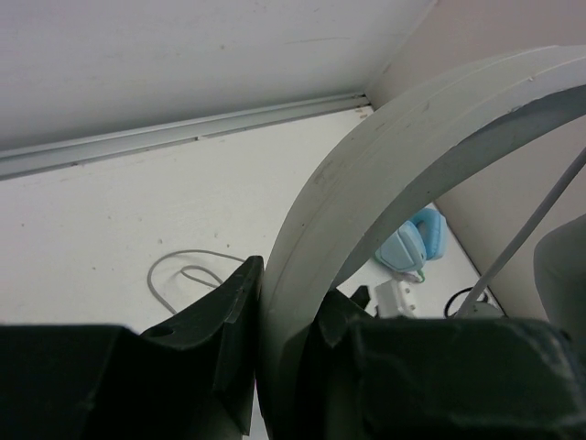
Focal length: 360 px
- depth of point <510, 94>: 7.5 cm
- depth of point <186, 203>: 59.4 cm
- depth of point <121, 275>: 50.5 cm
- depth of point <164, 27>: 49.9 cm
- depth of point <413, 34>: 83.6 cm
- depth of point <119, 275>: 50.4 cm
- point <460, 42> distance to camera: 75.2 cm
